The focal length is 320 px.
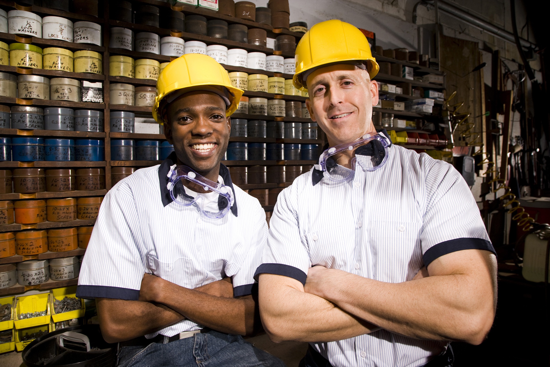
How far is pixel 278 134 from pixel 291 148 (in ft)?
0.74

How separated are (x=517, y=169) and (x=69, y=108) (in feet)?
24.1

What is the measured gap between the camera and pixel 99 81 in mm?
2895

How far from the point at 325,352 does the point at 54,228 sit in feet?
8.73

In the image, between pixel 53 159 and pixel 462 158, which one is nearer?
pixel 53 159

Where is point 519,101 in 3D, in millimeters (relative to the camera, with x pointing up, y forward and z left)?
(1646, 6461, -4926)

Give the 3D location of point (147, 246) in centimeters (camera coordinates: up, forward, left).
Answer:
(-27, 141, 56)

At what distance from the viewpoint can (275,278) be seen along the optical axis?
1.11m

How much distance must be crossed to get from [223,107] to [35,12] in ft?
7.18

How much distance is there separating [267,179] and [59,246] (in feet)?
6.83

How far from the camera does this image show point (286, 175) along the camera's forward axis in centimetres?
371

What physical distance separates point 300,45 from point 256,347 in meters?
1.36

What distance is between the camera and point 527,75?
6516mm

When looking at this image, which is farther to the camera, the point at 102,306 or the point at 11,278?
the point at 11,278

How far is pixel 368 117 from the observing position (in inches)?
50.3

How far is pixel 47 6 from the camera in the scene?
2.65m

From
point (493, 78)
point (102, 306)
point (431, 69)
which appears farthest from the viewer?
point (493, 78)

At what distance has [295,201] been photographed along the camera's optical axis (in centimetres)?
126

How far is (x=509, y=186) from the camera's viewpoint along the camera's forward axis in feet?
20.0

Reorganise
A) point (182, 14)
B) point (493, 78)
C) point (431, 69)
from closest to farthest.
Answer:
point (182, 14), point (431, 69), point (493, 78)

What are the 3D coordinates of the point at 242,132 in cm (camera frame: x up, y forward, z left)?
(55, 343, 35)

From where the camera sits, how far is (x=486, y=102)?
19.7 feet

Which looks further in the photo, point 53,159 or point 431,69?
point 431,69
